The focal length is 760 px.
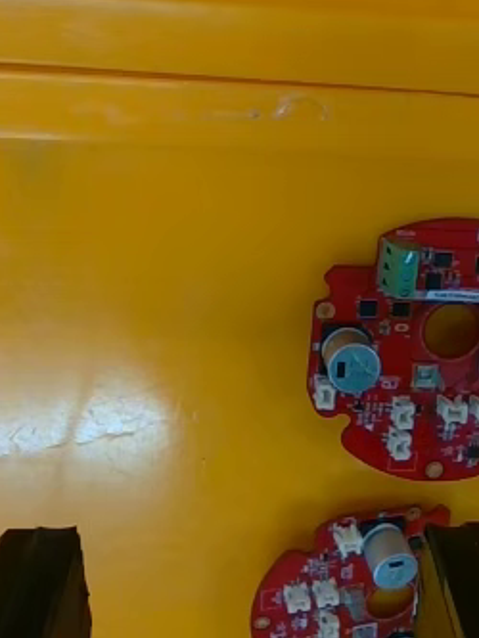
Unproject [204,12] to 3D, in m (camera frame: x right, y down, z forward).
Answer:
(-0.007, -0.061, 0.143)

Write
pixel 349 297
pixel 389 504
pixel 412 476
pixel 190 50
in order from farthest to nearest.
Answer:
pixel 389 504, pixel 412 476, pixel 349 297, pixel 190 50

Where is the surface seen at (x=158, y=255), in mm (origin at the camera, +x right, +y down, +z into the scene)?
(-26, -20, 240)

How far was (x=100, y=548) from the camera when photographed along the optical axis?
302 mm

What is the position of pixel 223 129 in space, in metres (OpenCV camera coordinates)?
(-0.003, -0.040, 0.155)

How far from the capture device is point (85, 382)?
0.263 metres

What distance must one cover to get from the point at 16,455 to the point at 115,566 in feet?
0.204

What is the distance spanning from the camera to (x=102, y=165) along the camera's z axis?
22.5 cm

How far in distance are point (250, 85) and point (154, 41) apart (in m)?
0.021

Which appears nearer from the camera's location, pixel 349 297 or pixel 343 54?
pixel 343 54

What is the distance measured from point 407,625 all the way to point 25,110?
0.253m

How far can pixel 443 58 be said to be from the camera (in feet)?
0.486

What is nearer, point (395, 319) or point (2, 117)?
point (2, 117)

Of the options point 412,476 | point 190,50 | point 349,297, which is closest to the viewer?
point 190,50

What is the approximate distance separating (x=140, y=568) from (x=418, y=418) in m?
0.125

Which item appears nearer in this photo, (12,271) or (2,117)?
(2,117)

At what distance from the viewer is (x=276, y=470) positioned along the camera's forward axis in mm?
284

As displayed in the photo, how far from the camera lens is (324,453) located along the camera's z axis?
28.0 centimetres

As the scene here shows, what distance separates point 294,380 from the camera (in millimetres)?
264

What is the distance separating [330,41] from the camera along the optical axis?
5.76 inches

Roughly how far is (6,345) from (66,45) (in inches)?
5.26

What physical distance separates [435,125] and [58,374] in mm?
159

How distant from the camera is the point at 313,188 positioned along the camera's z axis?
229 millimetres
